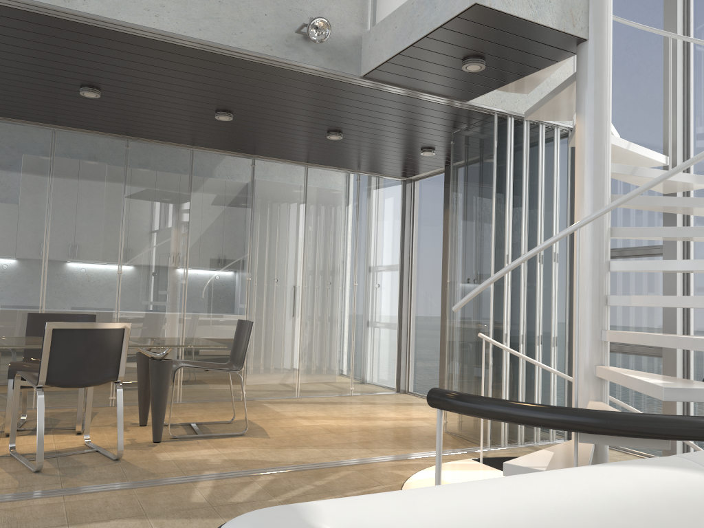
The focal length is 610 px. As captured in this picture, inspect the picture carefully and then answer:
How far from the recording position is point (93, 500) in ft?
10.7

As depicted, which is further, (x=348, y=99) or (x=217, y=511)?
(x=348, y=99)

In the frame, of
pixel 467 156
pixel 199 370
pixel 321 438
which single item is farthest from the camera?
pixel 199 370

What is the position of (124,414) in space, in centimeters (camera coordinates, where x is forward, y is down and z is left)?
(562, 139, 210)

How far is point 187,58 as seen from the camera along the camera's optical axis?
4081 mm

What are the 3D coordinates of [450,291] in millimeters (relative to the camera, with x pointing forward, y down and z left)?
(5393, 246, -873)

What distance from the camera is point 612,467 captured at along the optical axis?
1537mm

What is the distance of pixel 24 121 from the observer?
18.8 ft

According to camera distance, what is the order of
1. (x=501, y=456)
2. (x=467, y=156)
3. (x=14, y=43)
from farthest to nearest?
(x=467, y=156) > (x=501, y=456) > (x=14, y=43)

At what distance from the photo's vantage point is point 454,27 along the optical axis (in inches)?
137

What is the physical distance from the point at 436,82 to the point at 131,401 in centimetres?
424

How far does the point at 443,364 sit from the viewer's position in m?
6.81

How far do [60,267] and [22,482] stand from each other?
9.13ft

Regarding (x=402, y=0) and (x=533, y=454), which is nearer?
(x=533, y=454)

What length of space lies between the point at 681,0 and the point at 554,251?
2108 mm

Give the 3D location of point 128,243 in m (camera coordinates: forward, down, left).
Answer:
(6.12, -0.21, 2.25)

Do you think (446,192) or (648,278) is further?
(446,192)

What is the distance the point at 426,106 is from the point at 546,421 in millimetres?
3025

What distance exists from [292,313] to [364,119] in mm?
2588

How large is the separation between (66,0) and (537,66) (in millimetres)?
2889

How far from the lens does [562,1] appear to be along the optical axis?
3500 millimetres

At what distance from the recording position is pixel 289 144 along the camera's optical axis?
624 centimetres

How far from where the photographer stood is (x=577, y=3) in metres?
3.55
